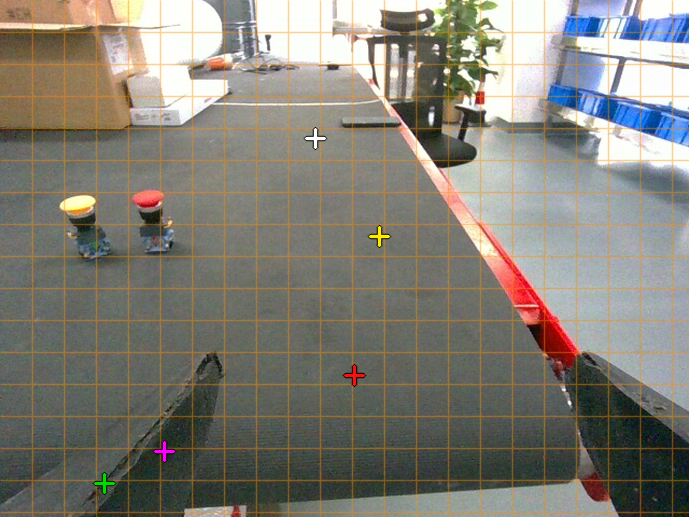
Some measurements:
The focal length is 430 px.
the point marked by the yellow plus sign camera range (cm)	64.5
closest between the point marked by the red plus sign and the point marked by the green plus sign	point marked by the green plus sign
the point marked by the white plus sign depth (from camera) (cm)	111.0
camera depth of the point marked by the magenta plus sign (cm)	7.6
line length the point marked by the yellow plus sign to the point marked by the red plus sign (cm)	28.9
